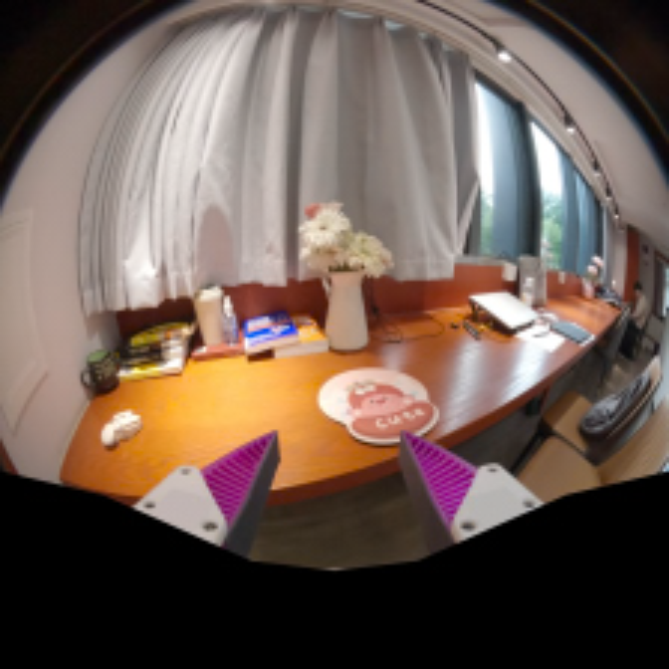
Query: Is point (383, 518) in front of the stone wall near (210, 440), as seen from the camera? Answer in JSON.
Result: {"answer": null}
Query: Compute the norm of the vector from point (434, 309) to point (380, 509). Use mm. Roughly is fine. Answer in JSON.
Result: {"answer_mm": 940}
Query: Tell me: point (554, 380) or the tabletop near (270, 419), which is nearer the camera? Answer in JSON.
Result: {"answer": "tabletop near (270, 419)"}
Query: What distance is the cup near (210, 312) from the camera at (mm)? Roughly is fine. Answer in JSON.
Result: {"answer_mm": 656}
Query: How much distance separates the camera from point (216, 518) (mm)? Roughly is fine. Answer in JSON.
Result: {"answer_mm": 65}
